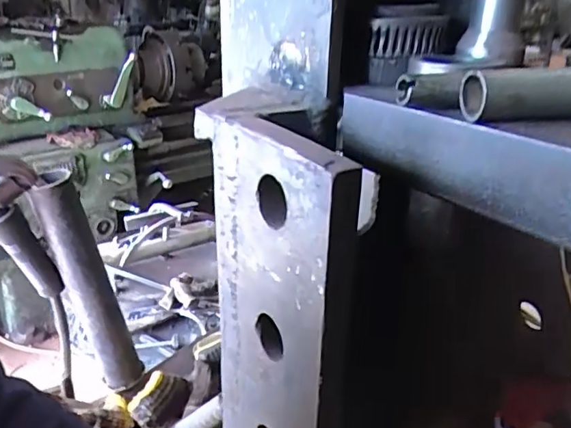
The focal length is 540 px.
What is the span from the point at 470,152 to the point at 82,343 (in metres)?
0.707

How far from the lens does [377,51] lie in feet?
1.299

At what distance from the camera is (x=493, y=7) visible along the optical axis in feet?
1.380

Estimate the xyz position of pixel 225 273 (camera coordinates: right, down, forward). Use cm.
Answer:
(-4.3, 4.2, 38.5)

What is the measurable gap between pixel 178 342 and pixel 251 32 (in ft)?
1.710

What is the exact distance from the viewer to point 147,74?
230.7 cm

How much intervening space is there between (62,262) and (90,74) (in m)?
1.651

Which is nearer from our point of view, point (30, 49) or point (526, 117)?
point (526, 117)

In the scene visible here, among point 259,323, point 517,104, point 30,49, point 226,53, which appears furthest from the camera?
point 30,49

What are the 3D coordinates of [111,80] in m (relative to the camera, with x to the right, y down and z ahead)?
(-0.687, -0.529, 2.108)

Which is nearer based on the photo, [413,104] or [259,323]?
[413,104]

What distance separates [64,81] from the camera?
6.549ft

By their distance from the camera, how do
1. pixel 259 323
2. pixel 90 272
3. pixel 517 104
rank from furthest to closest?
pixel 90 272 > pixel 259 323 > pixel 517 104

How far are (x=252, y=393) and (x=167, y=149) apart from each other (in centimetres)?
201.8

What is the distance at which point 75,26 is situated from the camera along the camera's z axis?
208.4cm

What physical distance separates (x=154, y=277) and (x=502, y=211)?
2.346ft

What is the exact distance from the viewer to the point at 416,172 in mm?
328

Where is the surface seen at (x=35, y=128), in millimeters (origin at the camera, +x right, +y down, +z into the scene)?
(-952, -324, 2015)

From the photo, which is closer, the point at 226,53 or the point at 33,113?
the point at 226,53

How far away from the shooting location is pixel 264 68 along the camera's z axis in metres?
0.430

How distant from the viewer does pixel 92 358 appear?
2.679ft

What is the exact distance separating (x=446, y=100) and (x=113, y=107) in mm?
1994

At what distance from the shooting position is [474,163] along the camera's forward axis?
0.291 metres
